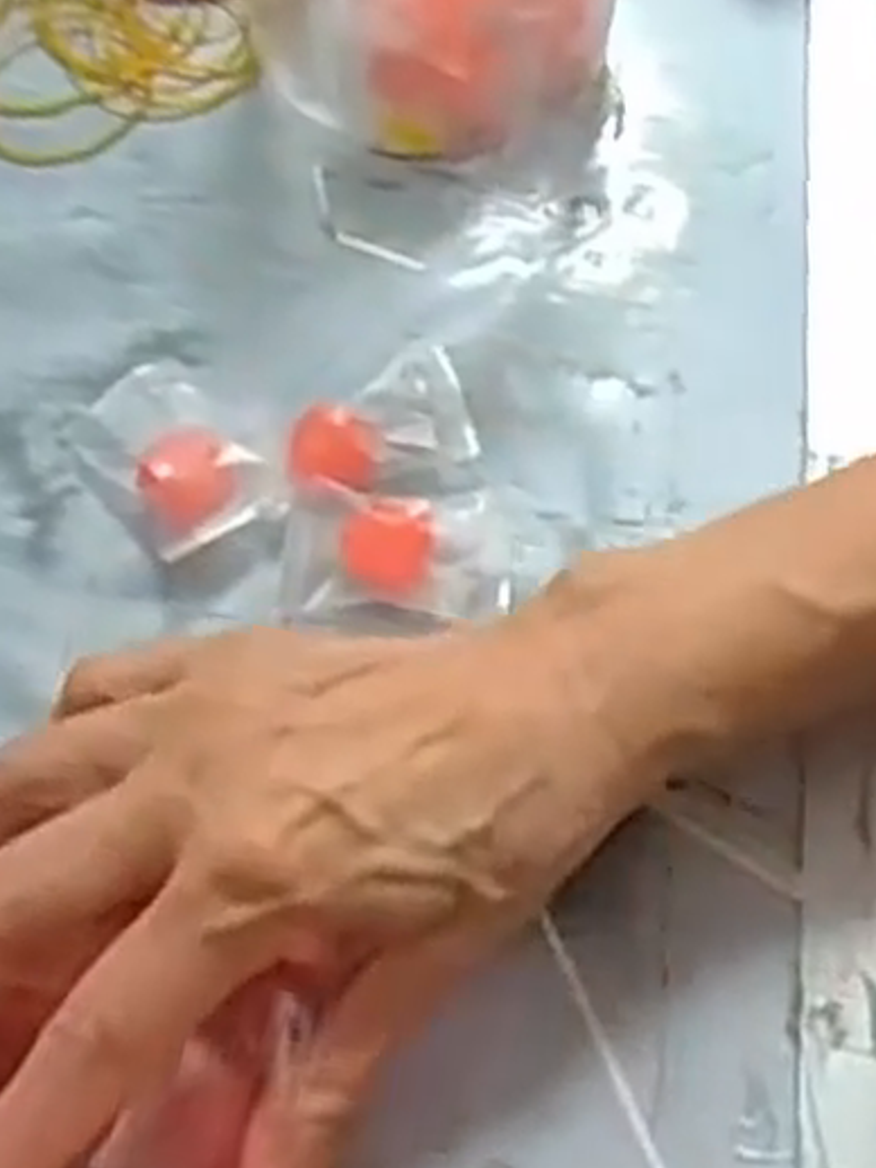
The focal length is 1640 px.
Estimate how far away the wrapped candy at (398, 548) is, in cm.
38.3
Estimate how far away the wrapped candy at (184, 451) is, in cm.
39.1
